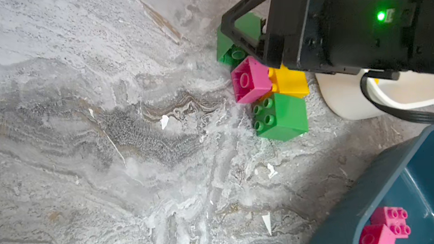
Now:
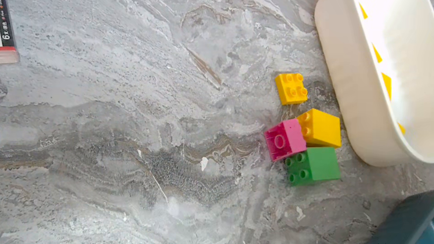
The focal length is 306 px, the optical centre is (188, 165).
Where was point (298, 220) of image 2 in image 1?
[270, 177]
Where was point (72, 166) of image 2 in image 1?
[14, 128]
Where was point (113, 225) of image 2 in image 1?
[64, 189]
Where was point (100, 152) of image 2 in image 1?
[45, 112]
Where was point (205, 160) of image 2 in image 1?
[165, 118]
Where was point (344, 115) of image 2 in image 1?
hidden
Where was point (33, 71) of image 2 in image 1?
out of view
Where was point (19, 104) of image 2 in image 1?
out of view
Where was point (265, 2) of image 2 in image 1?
out of view
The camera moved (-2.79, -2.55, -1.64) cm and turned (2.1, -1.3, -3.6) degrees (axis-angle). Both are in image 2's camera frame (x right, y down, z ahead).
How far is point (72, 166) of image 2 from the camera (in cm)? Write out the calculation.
Match in image 1: (14, 128)
Lens distortion: small
Without the rotation = (14, 128) rotated by (-2.1, 1.3, 3.6) degrees = (26, 129)
Disparity in x = 26 − 72 = -46 px
Pixels from centre = 26 − 188 = -162 px
Depth = (focal length × move right − pixels from centre × move ahead) ÷ disparity = (306 × (-2.79) − (-162) × (-1.64)) ÷ (-46) = (-853.74 − 265.68) ÷ (-46) = -1119.42 ÷ (-46) = 24.3 cm
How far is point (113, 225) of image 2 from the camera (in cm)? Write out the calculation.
Match in image 1: (64, 189)
Lens distortion: small
Without the rotation = (64, 189) rotated by (-2.1, 1.3, 3.6) degrees = (70, 192)
Disparity in x = 70 − 113 = -43 px
Pixels from centre = 70 − 188 = -118 px
Depth = (focal length × move right − pixels from centre × move ahead) ÷ disparity = (306 × (-2.79) − (-118) × (-1.64)) ÷ (-43) = (-853.74 − 193.52) ÷ (-43) = -1047.26 ÷ (-43) = 24.4 cm
